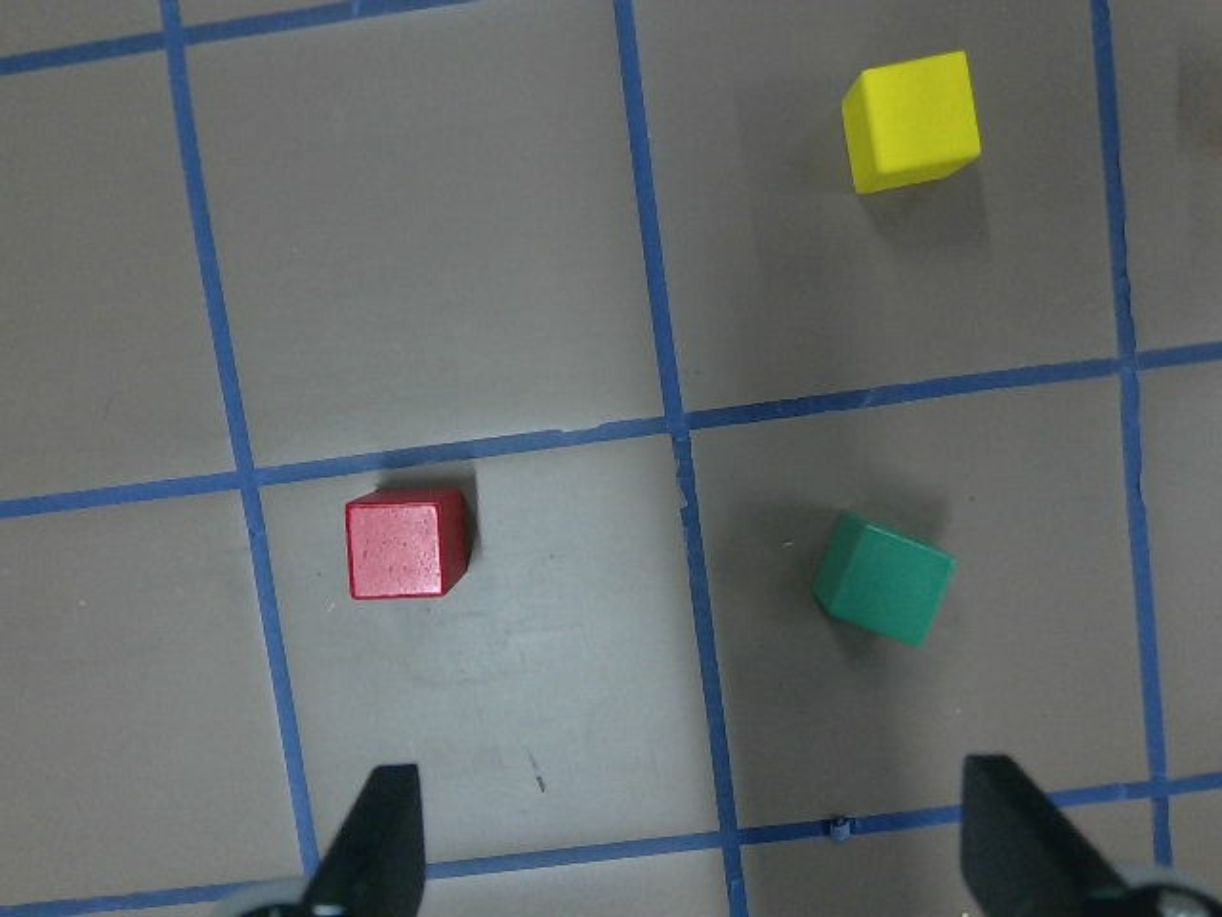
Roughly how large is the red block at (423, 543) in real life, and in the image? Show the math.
True span ≈ 6.1 cm
Endpoints: (349, 546), (465, 542)
Span in pixels = sqrt((465 - 349)^2 + (546 - 542)^2) = 116 px
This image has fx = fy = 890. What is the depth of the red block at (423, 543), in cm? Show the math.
Depth = focal length * true span / span in pixels = 890 * 6.1 / 116 = 46.8 cm
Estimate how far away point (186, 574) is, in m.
0.492
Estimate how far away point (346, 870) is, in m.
0.114
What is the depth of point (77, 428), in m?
0.485
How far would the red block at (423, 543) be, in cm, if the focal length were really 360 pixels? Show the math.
Depth = focal length * true span / span in pixels = 360 * 6.1 / 116 = 18.9 cm
